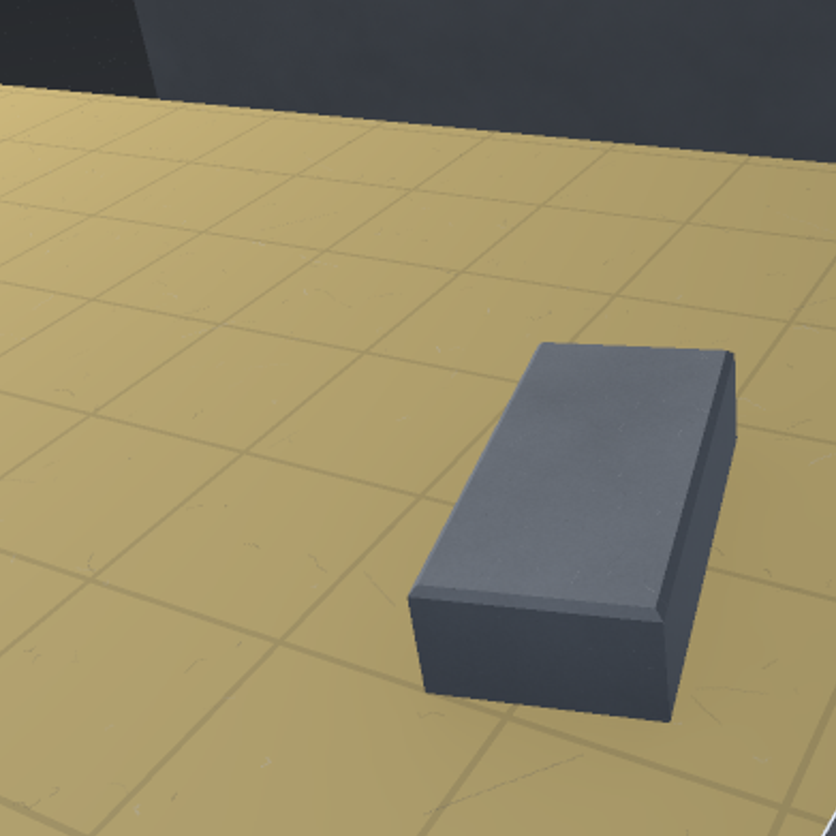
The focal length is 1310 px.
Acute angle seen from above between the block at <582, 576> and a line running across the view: 70 deg
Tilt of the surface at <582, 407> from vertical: 90 deg
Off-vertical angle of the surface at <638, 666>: 0 deg
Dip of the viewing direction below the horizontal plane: 31 deg
